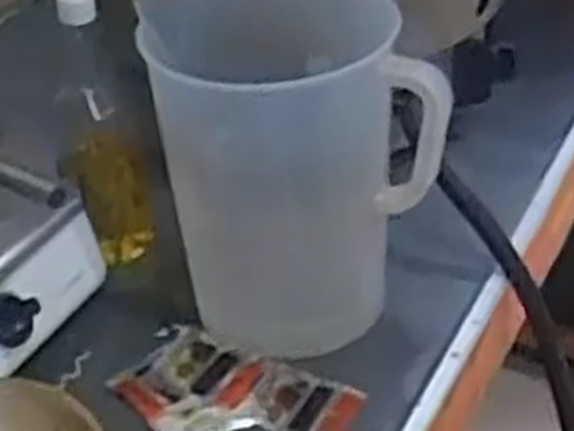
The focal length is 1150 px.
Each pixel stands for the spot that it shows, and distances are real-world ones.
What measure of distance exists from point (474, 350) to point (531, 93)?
1.107 ft

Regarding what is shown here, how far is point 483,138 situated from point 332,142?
304mm

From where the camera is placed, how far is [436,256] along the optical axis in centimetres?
101.3

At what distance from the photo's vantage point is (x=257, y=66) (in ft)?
3.097

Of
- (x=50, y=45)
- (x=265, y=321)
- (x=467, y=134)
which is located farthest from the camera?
(x=50, y=45)

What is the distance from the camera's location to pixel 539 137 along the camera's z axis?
3.795 ft

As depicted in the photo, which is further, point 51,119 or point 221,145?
point 51,119

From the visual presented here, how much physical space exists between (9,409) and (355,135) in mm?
327

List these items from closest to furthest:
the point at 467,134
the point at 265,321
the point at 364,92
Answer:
the point at 364,92
the point at 265,321
the point at 467,134

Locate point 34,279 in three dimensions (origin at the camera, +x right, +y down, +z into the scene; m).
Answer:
(-0.210, 0.053, 0.943)

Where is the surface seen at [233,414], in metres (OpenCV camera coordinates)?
(-0.042, 0.155, 0.897)

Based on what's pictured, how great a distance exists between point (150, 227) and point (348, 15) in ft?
0.943

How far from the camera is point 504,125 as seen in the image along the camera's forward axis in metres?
1.139

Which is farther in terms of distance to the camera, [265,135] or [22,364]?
[22,364]

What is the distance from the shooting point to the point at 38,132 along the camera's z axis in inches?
45.36

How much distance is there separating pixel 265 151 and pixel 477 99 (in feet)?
1.151

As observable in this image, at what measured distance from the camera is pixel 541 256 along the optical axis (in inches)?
42.78

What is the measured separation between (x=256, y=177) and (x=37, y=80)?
506 millimetres

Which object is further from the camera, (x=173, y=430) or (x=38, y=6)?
(x=38, y=6)

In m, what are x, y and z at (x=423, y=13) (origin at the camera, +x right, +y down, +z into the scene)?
(0.119, -0.176, 1.006)

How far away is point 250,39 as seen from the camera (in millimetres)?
935

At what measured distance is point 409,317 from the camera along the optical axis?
3.194 ft

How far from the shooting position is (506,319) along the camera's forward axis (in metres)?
0.991
